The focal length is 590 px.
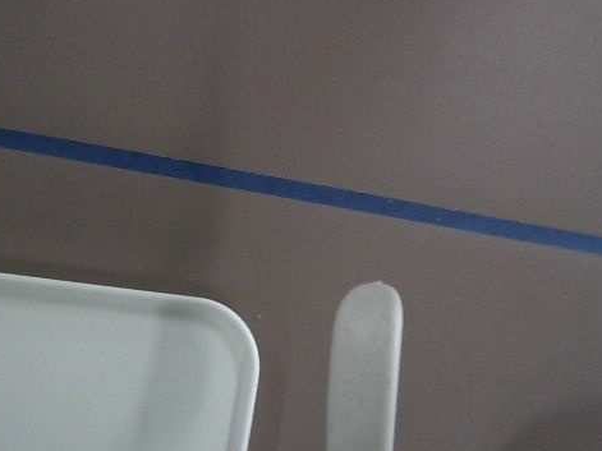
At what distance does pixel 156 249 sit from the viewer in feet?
0.98

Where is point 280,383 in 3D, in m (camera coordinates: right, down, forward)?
(-0.010, 0.078, 0.296)

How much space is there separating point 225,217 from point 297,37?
10.5 cm

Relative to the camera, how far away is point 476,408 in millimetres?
301

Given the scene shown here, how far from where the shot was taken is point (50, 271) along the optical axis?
294mm

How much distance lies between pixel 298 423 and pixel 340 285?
7.0 centimetres

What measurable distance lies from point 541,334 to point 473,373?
0.04m

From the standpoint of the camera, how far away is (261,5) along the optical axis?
31.9cm

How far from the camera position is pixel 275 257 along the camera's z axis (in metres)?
0.30

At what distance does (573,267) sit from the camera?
0.31 metres

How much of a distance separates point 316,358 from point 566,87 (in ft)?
0.66

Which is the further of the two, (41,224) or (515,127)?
(515,127)

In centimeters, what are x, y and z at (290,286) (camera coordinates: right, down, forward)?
(-0.5, 3.1, 30.2)

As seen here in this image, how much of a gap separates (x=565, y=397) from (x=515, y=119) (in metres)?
0.15

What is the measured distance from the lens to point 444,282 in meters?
0.31

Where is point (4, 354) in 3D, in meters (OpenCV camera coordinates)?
(-0.141, 0.061, 0.287)

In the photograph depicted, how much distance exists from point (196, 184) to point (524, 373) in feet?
0.64

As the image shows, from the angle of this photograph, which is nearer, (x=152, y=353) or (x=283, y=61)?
(x=152, y=353)

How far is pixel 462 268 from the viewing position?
0.31 metres

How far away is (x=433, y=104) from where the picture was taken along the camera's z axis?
31.9cm

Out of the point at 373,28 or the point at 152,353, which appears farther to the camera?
the point at 373,28
